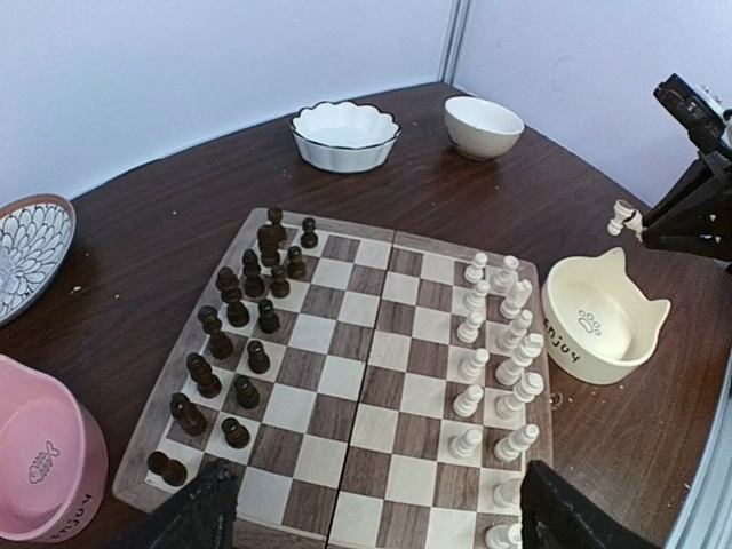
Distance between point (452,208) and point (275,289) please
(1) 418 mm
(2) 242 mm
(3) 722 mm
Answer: 2
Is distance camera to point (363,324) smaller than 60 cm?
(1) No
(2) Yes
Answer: 2
